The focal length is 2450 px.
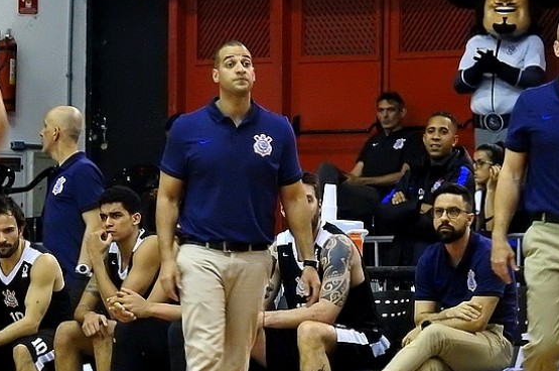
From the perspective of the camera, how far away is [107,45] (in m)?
25.5

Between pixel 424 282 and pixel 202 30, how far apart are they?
10.2 meters

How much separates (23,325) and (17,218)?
889 millimetres

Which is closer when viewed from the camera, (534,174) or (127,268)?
(534,174)

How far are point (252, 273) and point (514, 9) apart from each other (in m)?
7.35

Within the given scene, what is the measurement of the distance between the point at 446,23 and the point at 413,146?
2.30 metres

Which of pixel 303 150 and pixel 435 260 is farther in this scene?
pixel 303 150

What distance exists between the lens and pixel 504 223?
12.4 metres

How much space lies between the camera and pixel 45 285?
53.9ft

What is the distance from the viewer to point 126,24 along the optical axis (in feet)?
83.5

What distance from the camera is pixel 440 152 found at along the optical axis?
19.3 meters

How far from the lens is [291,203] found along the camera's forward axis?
13970 millimetres

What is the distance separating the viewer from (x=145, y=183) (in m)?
23.1

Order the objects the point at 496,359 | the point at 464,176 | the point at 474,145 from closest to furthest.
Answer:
1. the point at 496,359
2. the point at 464,176
3. the point at 474,145

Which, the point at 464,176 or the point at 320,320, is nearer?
the point at 320,320

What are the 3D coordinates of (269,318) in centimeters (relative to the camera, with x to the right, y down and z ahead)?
(-6, 83, 1533)

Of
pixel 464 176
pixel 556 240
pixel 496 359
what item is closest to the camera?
pixel 556 240

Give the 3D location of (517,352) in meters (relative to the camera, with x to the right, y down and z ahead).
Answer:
(1.55, 1.09, 16.03)

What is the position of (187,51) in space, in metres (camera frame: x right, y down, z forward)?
(-0.94, -1.37, 25.24)

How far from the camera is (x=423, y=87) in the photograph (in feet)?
77.4

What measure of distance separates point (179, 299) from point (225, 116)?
113cm

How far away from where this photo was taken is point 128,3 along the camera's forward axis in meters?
25.5

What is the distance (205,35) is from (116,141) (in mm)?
1447
